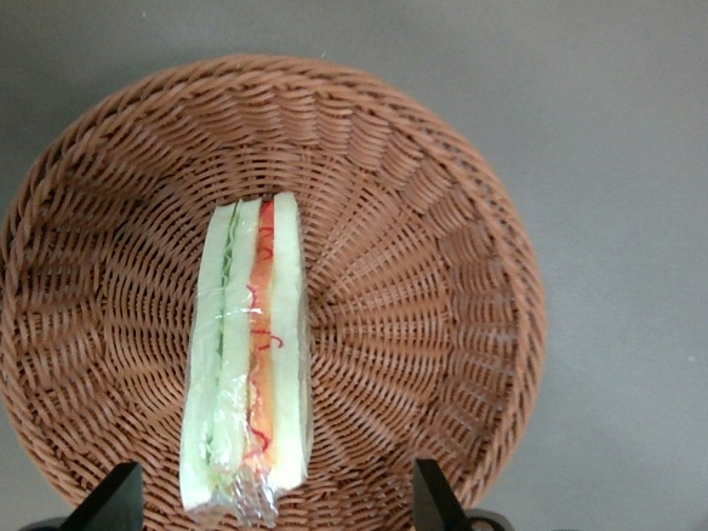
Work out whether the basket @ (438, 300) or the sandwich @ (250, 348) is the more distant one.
The basket.
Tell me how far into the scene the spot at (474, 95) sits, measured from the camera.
28.1 cm.
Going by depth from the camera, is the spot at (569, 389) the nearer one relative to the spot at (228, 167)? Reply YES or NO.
NO.
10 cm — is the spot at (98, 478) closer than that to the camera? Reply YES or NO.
NO.
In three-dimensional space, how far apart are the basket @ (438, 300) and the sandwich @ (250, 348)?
12.8 cm.
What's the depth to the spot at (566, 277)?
30.0 cm.
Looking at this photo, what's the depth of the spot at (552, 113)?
28.4 cm.
